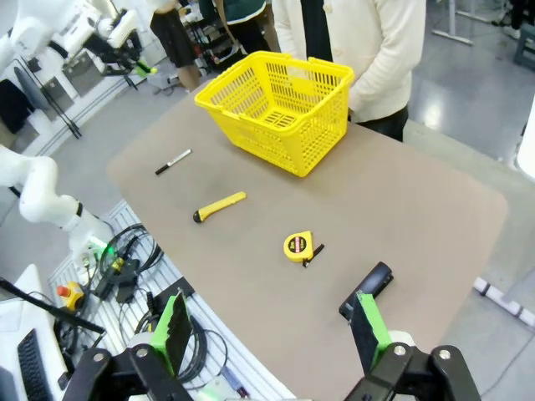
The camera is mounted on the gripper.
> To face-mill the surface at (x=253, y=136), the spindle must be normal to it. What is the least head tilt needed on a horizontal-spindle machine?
8°
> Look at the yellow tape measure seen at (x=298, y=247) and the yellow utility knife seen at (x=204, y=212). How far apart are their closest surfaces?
0.182 metres
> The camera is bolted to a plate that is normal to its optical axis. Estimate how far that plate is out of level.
40°
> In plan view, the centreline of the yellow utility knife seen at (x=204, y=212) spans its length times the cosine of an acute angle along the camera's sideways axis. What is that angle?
26°
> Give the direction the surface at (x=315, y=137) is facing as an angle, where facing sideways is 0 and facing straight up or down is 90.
8°
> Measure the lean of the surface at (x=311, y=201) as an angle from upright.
90°
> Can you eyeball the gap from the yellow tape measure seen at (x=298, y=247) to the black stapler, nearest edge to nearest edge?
0.118 metres
